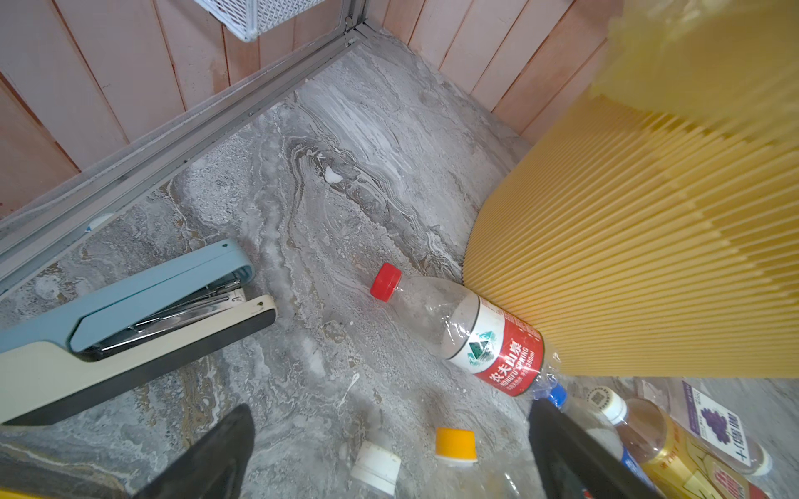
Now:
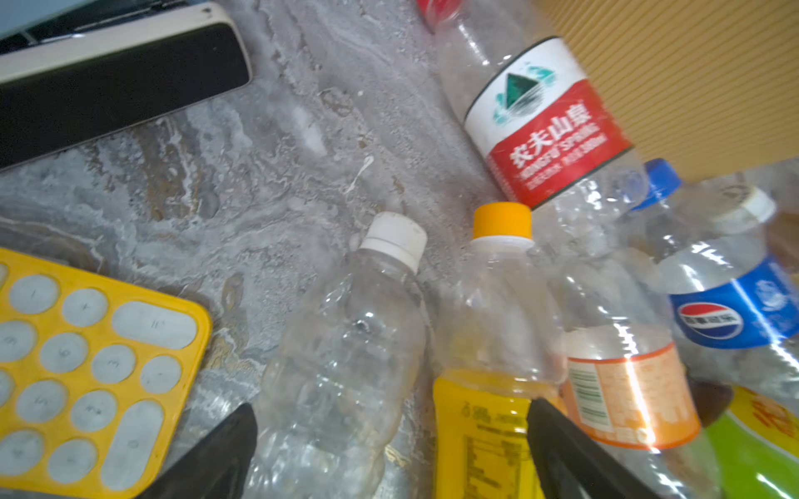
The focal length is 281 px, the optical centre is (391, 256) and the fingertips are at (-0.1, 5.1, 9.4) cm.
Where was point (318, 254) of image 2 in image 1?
[314, 465]
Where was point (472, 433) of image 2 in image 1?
out of view
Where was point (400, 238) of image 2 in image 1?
[383, 470]
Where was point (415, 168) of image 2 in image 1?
[390, 380]
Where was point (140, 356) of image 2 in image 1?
out of view
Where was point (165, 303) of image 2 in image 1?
out of view
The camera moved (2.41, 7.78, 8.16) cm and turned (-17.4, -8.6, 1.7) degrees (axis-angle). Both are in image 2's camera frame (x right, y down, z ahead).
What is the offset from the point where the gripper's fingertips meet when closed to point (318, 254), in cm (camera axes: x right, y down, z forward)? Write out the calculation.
Same point in image 1: (314, 465)
Lens distortion: small, but non-square pixels can throw off triangulation
Estimated depth ≈ 16.6 cm
Right of the camera = (x - centre x) × depth / focal length = (318 - 391) × 16.6 / 281 = -4.3 cm
Down from the camera = (y - centre y) × depth / focal length = (254 - 256) × 16.6 / 281 = -0.1 cm
Offset = (right, down, depth) - fingertips = (-4.3, -0.1, 16.6) - (-0.1, 5.1, 9.4) = (-4.2, -5.2, 7.2) cm
Between the fingers? no
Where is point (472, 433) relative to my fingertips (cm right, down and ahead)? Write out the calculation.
Same point in image 1: out of view, so can't triangulate
Estimated depth ≈ 11.9 cm
Right of the camera ≈ 3.4 cm
Down from the camera ≈ 7.0 cm
Offset = (right, down, depth) - fingertips = (3.4, 7.0, 11.9) - (-0.1, 5.1, 9.4) = (3.5, 1.9, 2.5) cm
Between the fingers? no
